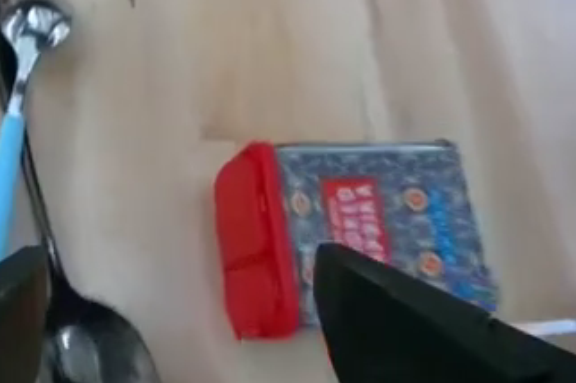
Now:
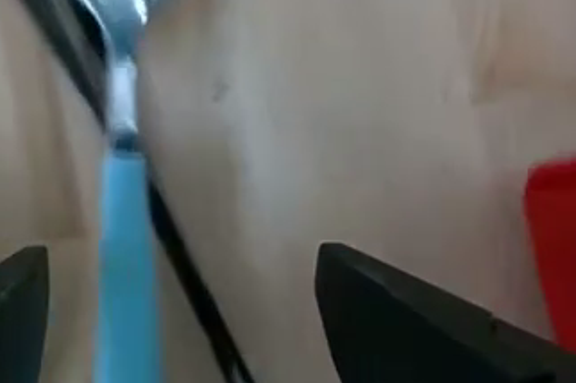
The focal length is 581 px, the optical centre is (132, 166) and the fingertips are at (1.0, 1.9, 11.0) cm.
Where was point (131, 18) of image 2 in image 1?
[31, 61]
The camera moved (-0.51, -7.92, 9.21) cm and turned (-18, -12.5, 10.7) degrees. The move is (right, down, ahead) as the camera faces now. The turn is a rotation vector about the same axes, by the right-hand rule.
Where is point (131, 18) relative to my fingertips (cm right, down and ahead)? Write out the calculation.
Same point in image 1: (31, 61)
Lens distortion: small
Without the rotation = (31, 61) rotated by (18, 12.5, -10.7) degrees = (118, -130)
Disparity in y = -130 - 18 = -148 px
Pixels from centre = -130 - 166 = -296 px
Depth = (focal length * move down - pixels from centre * move ahead) / disparity = (581 * (-7.92) - (-296) * 9.21) / (-148) = (-4601.52 - (-2726.16)) / (-148) = -1875.36 / (-148) = 12.7 cm
Right of the camera = (x - centre x) * depth / focal length = (131 - 132) * 12.7 / 581 = 0.0 cm
Down from the camera = (y - centre y) * depth / focal length = (18 - 166) * 12.7 / 581 = -3.2 cm
Offset = (right, down, depth) - fingertips = (0.0, -3.2, 12.7) - (1.0, 1.9, 11.0) = (-1.0, -5.1, 1.7) cm
Between the fingers? no
